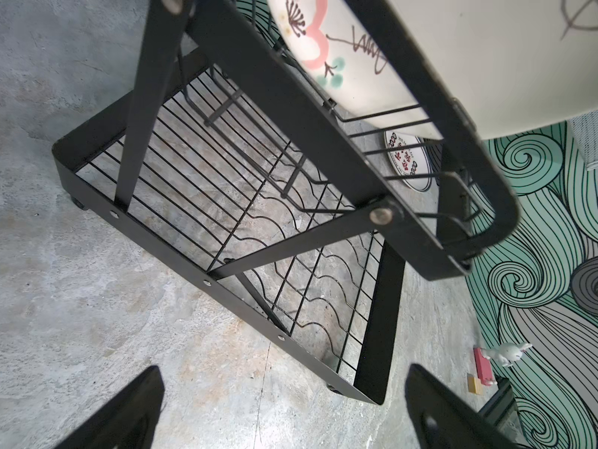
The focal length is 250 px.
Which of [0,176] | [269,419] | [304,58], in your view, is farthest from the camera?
[269,419]

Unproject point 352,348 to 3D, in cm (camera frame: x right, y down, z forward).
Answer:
(8.1, 18.1, 39.2)

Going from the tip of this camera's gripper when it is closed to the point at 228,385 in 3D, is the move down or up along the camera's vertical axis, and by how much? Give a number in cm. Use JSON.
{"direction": "down", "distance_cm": 11.3}

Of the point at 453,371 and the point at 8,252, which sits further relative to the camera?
the point at 453,371

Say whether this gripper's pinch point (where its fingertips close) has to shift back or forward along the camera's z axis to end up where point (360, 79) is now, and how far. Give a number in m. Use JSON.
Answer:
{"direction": "forward", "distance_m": 0.087}

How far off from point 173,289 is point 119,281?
0.051 metres

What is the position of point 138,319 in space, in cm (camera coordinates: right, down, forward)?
(-15.9, 8.7, 23.7)

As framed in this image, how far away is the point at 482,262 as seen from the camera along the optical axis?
2.457 ft

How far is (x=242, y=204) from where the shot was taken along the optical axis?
0.337 m

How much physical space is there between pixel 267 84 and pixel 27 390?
0.908ft

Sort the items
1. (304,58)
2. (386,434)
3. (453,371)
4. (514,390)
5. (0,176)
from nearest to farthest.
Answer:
(304,58) < (0,176) < (386,434) < (453,371) < (514,390)

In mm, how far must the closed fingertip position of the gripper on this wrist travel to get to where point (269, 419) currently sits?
253

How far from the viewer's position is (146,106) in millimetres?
108

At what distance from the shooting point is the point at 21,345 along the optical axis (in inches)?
7.26

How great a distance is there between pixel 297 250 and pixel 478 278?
809mm

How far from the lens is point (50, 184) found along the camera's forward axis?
0.224 meters

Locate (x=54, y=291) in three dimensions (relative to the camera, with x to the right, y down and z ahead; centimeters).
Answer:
(-21.4, 5.5, 20.5)

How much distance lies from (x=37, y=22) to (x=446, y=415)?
0.446 metres

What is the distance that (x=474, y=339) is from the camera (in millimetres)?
645

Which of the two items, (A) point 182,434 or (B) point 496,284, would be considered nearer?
(A) point 182,434

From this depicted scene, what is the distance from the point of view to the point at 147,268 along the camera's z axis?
0.254m

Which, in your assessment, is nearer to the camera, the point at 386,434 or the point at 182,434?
the point at 182,434

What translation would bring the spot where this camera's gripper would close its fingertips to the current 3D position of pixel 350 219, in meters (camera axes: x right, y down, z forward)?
(0.028, -0.055, 0.016)

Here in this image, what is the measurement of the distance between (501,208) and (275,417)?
314 mm

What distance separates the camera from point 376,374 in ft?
1.087

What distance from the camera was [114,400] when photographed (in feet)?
0.228

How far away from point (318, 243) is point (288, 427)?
277mm
